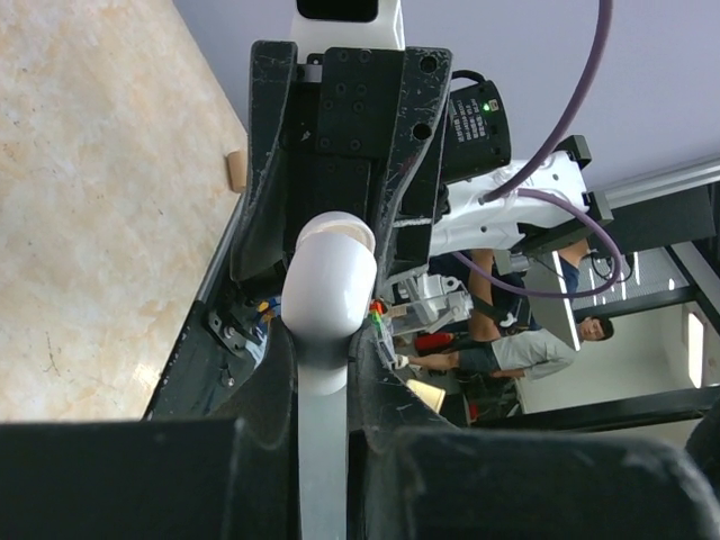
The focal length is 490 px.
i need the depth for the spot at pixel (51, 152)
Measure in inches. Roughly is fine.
14 in.
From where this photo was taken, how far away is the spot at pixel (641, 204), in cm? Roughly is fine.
89 cm.
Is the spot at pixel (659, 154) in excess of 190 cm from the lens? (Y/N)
N.
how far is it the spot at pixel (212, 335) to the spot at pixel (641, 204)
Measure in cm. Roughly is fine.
78 cm.
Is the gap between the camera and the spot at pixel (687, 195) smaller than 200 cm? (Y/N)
Y.
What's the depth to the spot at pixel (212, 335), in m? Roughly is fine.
0.50 m.
